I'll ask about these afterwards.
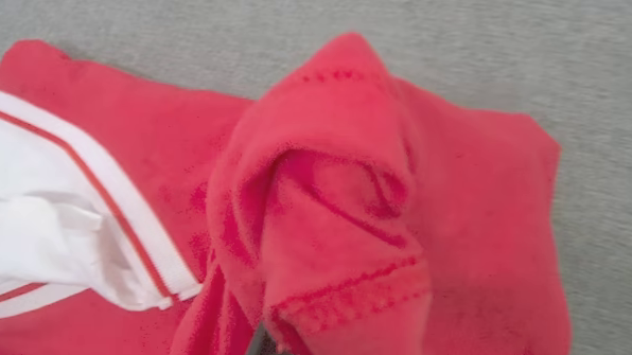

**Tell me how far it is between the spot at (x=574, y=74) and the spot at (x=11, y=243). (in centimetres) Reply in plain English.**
The real-world distance between the spot at (x=574, y=74) and the spot at (x=11, y=243) is approximately 24.5 centimeters.

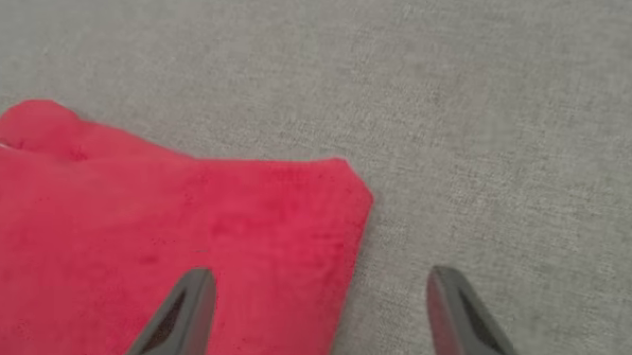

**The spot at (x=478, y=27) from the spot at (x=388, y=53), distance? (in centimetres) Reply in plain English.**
The actual distance between the spot at (x=478, y=27) and the spot at (x=388, y=53) is close to 4.5 centimeters.

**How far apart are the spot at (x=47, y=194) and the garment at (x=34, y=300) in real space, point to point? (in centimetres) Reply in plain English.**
Going straight from the spot at (x=47, y=194) to the garment at (x=34, y=300) covers 4.0 centimeters.

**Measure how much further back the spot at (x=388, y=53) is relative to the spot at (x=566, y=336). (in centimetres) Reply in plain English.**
The spot at (x=388, y=53) is more remote from the camera than the spot at (x=566, y=336) by 8.8 centimeters.

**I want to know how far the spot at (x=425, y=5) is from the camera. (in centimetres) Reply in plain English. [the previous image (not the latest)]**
Looking through the camera, the spot at (x=425, y=5) is about 22.9 centimeters away.

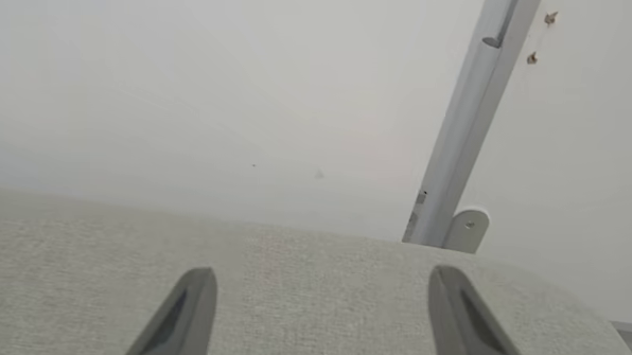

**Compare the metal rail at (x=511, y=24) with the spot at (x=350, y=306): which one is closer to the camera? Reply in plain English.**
Of the spot at (x=350, y=306) and the metal rail at (x=511, y=24), the one nearer the lens is the spot at (x=350, y=306).

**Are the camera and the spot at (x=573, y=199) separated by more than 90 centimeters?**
no

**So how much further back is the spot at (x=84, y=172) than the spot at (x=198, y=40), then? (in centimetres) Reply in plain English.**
The distance from the camera to the spot at (x=84, y=172) exceeds that to the spot at (x=198, y=40) by 7.0 centimeters.

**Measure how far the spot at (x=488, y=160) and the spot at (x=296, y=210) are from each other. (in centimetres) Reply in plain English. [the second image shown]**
The 3D distance between the spot at (x=488, y=160) and the spot at (x=296, y=210) comes to 8.4 centimeters.

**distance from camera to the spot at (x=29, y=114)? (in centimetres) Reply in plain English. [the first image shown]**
The camera is separated from the spot at (x=29, y=114) by 25.2 centimeters.

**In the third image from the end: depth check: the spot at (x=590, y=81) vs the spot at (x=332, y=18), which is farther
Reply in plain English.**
Of the two, the spot at (x=590, y=81) and the spot at (x=332, y=18), the farther is the spot at (x=332, y=18).

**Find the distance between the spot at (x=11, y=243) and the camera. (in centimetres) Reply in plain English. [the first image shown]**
Seen from the camera, the spot at (x=11, y=243) lies at a depth of 22.8 centimeters.

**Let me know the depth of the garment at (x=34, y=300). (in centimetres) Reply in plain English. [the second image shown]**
From where the picture was taken, the garment at (x=34, y=300) is about 16.8 centimeters away.

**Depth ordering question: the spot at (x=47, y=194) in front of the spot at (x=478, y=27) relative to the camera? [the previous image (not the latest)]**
yes

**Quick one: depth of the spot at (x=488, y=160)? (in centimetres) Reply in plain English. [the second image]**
Looking through the camera, the spot at (x=488, y=160) is about 21.1 centimeters away.

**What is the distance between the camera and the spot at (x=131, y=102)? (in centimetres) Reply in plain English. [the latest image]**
The spot at (x=131, y=102) appears at a camera distance of 47.4 centimeters.

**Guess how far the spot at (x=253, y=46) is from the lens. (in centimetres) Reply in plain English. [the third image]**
The depth of the spot at (x=253, y=46) is 44.8 centimeters.

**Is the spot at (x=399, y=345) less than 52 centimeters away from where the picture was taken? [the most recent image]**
yes

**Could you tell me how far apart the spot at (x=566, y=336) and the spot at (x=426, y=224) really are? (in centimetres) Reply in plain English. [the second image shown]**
The spot at (x=566, y=336) and the spot at (x=426, y=224) sit about 6.0 centimeters from each other.

